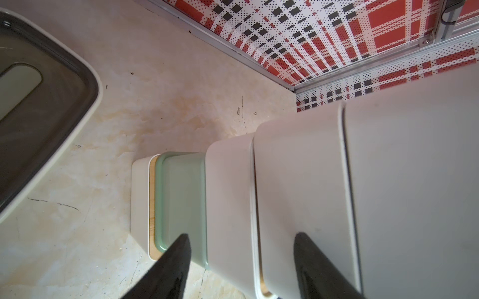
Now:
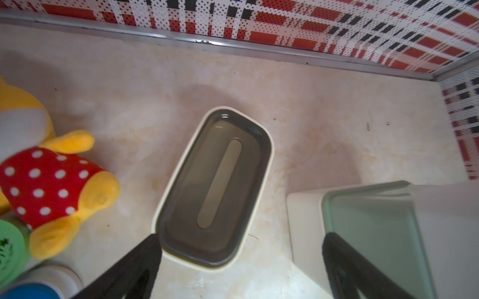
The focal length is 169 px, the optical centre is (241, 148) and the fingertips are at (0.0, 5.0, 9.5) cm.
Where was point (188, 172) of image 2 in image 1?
out of view
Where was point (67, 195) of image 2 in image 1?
out of view
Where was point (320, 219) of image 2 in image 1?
[149, 179]
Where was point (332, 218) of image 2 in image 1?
[163, 178]
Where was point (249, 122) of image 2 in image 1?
[60, 50]
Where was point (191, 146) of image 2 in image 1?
out of view
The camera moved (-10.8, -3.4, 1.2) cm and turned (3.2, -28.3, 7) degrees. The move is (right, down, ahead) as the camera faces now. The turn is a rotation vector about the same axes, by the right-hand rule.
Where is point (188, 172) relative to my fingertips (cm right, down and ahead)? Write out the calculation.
In image 1: out of view, so can't triangulate
Depth ≈ 21.7 cm
Right of the camera ≈ -6.8 cm
Down from the camera ≈ 2.9 cm
Offset = (right, down, depth) - fingertips = (-6.8, 2.9, 21.7) - (0.0, 5.0, 9.5) = (-6.8, -2.1, 12.2) cm
Between the fingers? no
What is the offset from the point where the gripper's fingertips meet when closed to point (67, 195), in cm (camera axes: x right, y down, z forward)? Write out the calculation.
In image 1: out of view, so can't triangulate
Depth ≈ 18.6 cm
Right of the camera ≈ -19.4 cm
Down from the camera ≈ 4.9 cm
Offset = (right, down, depth) - fingertips = (-19.4, 4.9, 18.6) - (0.0, 5.0, 9.5) = (-19.4, -0.1, 9.1) cm
Between the fingers? no
